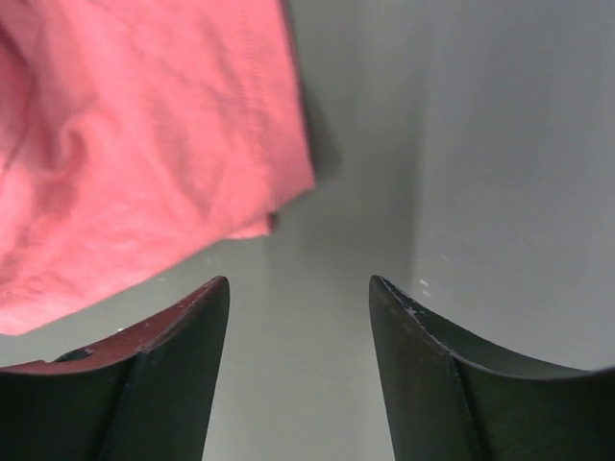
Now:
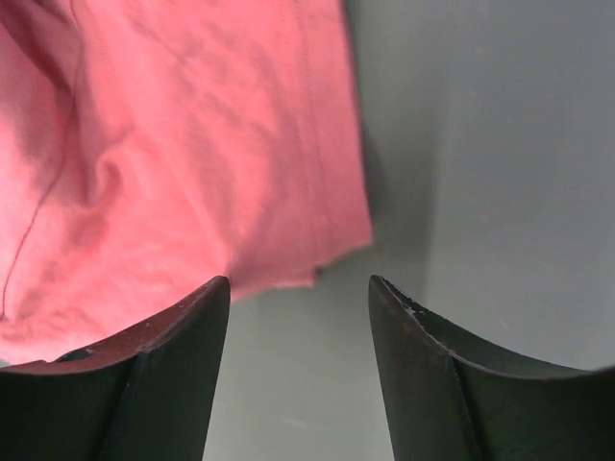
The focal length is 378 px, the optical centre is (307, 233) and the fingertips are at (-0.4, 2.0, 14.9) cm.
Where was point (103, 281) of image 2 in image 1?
[75, 245]
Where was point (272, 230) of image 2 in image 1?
[223, 179]
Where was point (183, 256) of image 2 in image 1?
[147, 214]
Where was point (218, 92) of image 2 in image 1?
[167, 56]
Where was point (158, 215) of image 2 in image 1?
[122, 178]
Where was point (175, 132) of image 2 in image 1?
[131, 96]
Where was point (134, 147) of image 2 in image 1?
[95, 115]
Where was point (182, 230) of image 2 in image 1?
[144, 189]
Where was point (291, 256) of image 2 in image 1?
[243, 203]
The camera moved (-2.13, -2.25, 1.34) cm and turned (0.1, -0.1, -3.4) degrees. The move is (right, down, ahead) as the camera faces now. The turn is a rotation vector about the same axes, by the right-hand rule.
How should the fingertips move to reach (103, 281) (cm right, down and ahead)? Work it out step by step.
Match in image 1: (75, 245)
Lens distortion: small
Corrected for the turn = (75, 245) rotated by (-0.1, 0.1, 3.4) degrees = (76, 232)
Shift in y = 232 - 281 = -49 px
Pixels from centre = 232 - 233 = -1 px
Depth = (focal length × move down - pixels from centre × move ahead) / shift = (378 × (-2.25) - (-1) × 1.34) / (-49) = (-850.5 - (-1.34)) / (-49) = -849.16 / (-49) = 17.3 cm
Right of the camera = (x - centre x) × depth / focal length = (103 - 307) × 17.3 / 378 = -9.3 cm
Down from the camera = (y - centre y) × depth / focal length = (281 - 233) × 17.3 / 378 = 2.2 cm
From the fingertips = (right, down, depth) - fingertips = (-9.3, 2.2, 17.3) - (-0.4, 2.0, 14.9) = (-8.9, 0.2, 2.4) cm
Would the fingertips close on that exact spot? no
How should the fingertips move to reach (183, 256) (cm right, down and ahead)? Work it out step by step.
Match in image 1: (147, 214)
Lens distortion: small
Corrected for the turn = (147, 214) rotated by (-0.1, 0.1, 3.4) degrees = (149, 205)
Shift in y = 205 - 256 = -51 px
Pixels from centre = 205 - 233 = -28 px
Depth = (focal length × move down - pixels from centre × move ahead) / shift = (378 × (-2.25) - (-28) × 1.34) / (-51) = (-850.5 - (-37.52)) / (-51) = -812.98 / (-51) = 15.9 cm
Right of the camera = (x - centre x) × depth / focal length = (183 - 307) × 15.9 / 378 = -5.2 cm
Down from the camera = (y - centre y) × depth / focal length = (256 - 233) × 15.9 / 378 = 1.0 cm
From the fingertips = (right, down, depth) - fingertips = (-5.2, 1.0, 15.9) - (-0.4, 2.0, 14.9) = (-4.8, -1.0, 1.0) cm
Would the fingertips close on that exact spot? maybe
